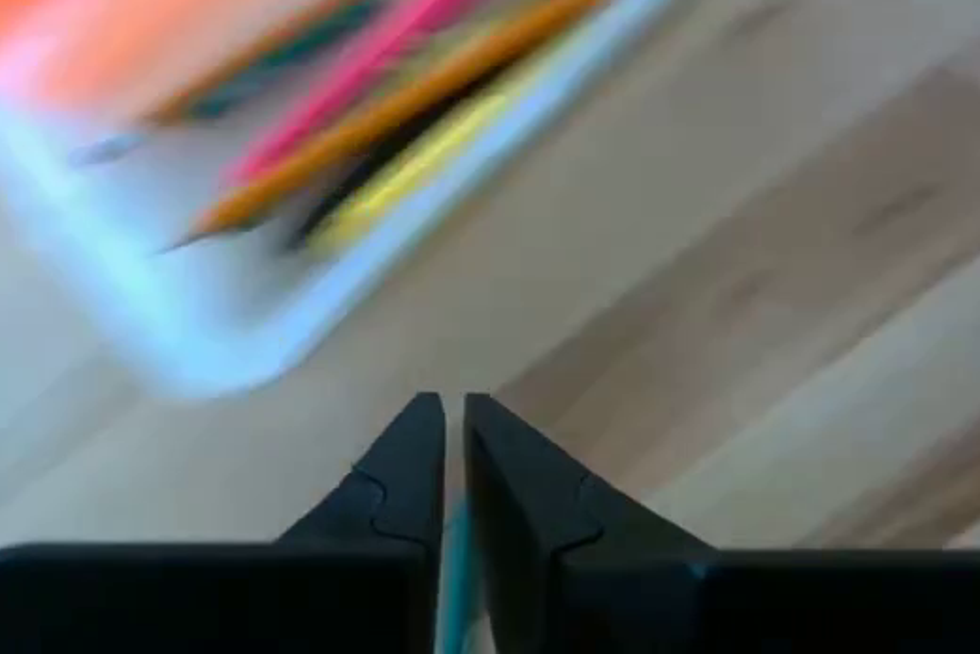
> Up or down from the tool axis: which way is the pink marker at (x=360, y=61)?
up
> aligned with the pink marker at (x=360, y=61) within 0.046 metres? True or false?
false
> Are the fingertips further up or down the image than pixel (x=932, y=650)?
up
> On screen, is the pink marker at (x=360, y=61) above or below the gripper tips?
above
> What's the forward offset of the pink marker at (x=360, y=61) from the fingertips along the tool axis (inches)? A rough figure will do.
4 inches
